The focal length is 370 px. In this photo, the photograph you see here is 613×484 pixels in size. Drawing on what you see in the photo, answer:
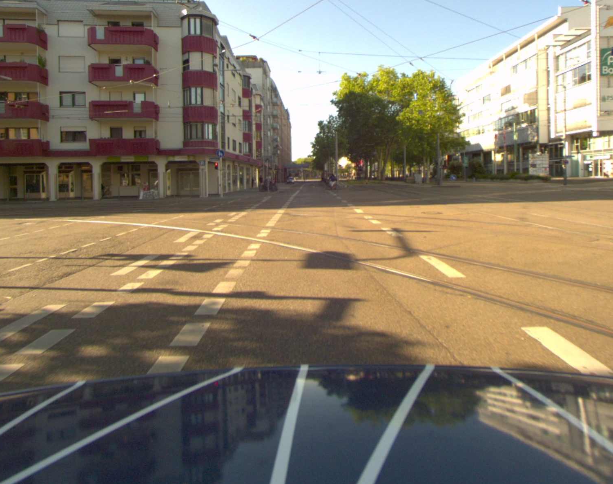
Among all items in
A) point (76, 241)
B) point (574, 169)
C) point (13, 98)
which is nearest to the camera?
point (76, 241)

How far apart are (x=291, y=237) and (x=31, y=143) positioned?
2673 cm

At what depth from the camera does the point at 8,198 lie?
28.2 meters

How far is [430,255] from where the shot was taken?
321 inches

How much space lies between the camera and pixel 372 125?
63.7 m

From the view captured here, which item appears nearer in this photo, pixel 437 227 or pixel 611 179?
pixel 437 227

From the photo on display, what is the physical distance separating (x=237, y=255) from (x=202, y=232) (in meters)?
3.64

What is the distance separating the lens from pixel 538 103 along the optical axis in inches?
2409

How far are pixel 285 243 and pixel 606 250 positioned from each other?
7.16 m

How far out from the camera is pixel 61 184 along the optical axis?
31907mm

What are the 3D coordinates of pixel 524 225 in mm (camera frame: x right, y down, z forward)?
(7183, -606, 12360)

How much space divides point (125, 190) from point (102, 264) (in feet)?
88.6

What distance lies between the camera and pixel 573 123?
53100 millimetres

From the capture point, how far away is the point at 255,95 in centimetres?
5247

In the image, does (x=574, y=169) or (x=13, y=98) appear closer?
(x=13, y=98)

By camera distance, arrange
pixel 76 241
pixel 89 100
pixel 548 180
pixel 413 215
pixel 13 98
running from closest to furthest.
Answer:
1. pixel 76 241
2. pixel 413 215
3. pixel 89 100
4. pixel 13 98
5. pixel 548 180

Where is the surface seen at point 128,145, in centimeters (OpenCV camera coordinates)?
(-1341, -726, 2710)

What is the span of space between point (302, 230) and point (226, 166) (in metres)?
25.8

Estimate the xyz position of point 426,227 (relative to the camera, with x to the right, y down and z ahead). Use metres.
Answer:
(4.04, -0.55, 12.56)

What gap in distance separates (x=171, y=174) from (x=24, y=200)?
39.3 feet

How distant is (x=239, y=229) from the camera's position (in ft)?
37.8

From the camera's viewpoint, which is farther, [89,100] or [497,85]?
[497,85]

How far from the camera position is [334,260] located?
26.4 ft
